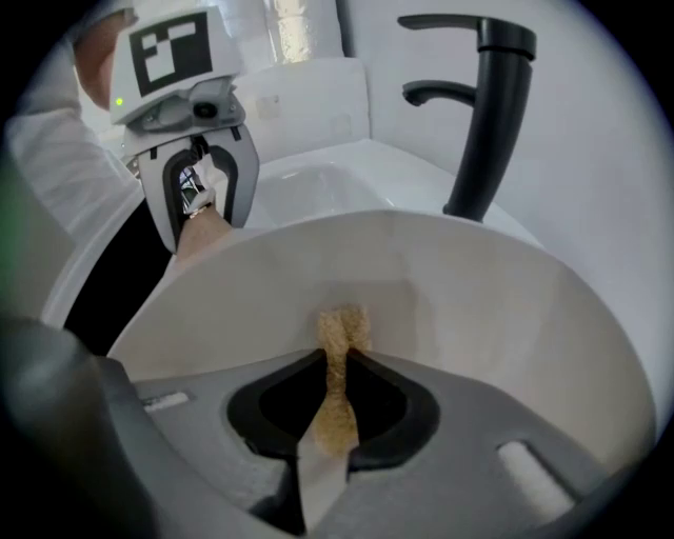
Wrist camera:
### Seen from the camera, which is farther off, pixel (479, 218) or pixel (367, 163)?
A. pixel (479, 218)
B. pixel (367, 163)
B. pixel (367, 163)

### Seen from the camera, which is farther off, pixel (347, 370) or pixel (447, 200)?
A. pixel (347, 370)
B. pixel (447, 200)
B. pixel (447, 200)

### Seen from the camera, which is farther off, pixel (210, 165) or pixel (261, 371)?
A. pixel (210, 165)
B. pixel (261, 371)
A. pixel (210, 165)

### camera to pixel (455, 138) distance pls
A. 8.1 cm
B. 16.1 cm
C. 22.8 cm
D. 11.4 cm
B. 16.1 cm

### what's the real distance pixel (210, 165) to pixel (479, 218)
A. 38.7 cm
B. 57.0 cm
B. 57.0 cm

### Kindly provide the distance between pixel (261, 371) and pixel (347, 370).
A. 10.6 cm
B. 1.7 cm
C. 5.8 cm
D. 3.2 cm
C. 5.8 cm

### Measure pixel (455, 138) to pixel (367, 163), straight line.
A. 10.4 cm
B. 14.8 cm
B. 14.8 cm

